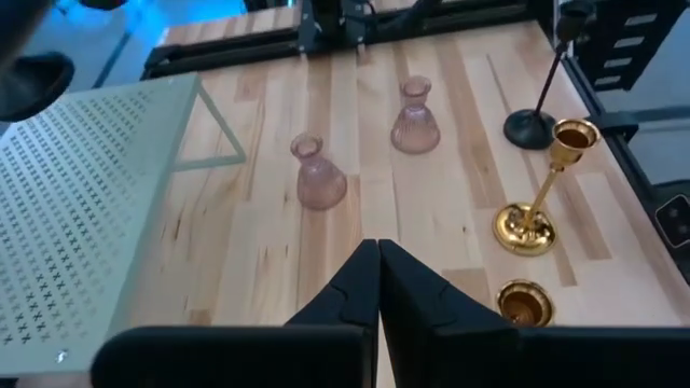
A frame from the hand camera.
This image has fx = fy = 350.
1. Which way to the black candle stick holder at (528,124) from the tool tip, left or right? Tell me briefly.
Right, judging by the image.
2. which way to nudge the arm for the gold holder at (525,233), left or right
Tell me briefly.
From what I can see, right.
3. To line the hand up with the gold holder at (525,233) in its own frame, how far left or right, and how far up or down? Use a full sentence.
Move the gripper 7.5 in to the right and 4.6 in down.
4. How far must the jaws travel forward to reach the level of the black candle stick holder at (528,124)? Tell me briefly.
14.9 in or so.
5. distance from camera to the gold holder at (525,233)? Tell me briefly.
Depth: 15.5 in.
